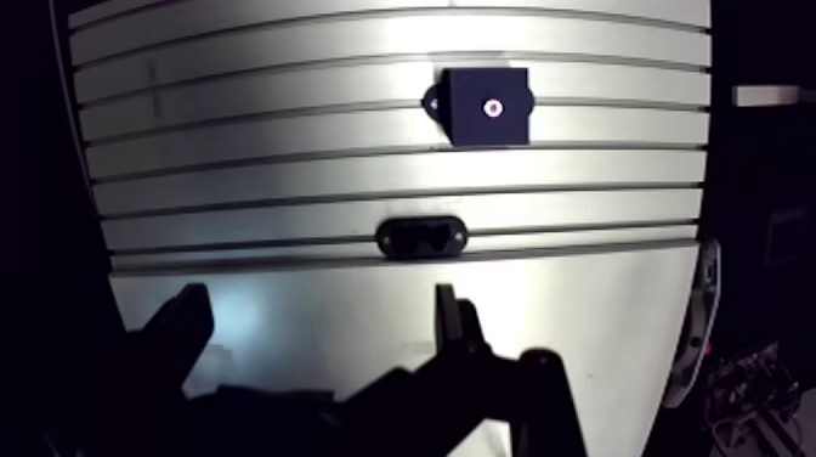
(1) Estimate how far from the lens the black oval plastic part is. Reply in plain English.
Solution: I'd estimate 20.6 inches.
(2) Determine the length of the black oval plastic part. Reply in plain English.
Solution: Around 4.0 inches, longest side.
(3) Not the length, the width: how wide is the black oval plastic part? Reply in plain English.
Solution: Roughly 1.8 inches.
